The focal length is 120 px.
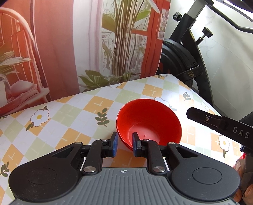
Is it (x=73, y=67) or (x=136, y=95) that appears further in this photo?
(x=73, y=67)

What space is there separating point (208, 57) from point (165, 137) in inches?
30.23

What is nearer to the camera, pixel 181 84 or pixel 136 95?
pixel 136 95

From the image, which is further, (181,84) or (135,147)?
(181,84)

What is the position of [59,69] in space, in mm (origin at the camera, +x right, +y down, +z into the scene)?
(-210, -120, 331)

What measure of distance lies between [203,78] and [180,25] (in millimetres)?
298

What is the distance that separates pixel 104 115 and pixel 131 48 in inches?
12.01

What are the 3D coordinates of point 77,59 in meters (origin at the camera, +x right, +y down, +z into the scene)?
(-0.153, -0.154, 0.343)

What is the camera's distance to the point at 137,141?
0.367 ft

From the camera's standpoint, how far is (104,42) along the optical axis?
1.148 ft

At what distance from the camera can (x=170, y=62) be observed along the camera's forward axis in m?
0.587

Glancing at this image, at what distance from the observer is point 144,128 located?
0.746ft

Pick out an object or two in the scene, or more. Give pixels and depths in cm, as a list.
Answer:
- red bowls [148, 121]: 23.2 cm
- table [66, 120]: 24.0 cm

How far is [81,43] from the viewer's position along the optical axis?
0.313 meters

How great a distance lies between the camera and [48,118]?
235 mm

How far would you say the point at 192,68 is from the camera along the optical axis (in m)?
0.496

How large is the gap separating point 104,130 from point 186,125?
0.656ft

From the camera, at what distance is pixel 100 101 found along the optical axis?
0.950 ft
